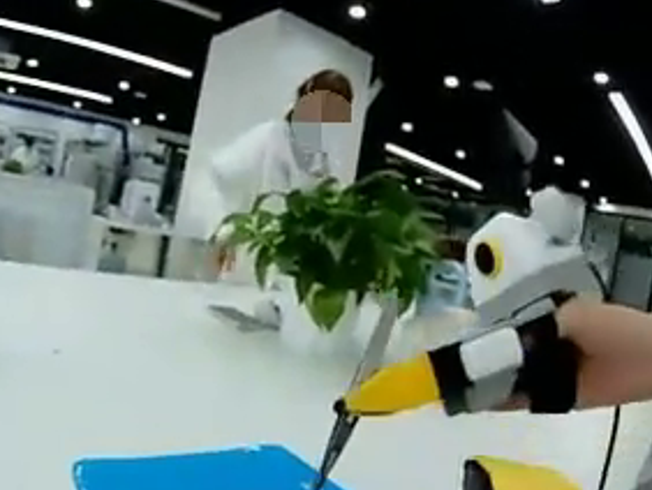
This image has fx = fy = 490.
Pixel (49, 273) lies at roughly 94.3 centimeters from the camera.
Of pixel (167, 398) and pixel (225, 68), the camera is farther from pixel (225, 68).
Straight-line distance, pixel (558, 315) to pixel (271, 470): 23.4 centimeters.
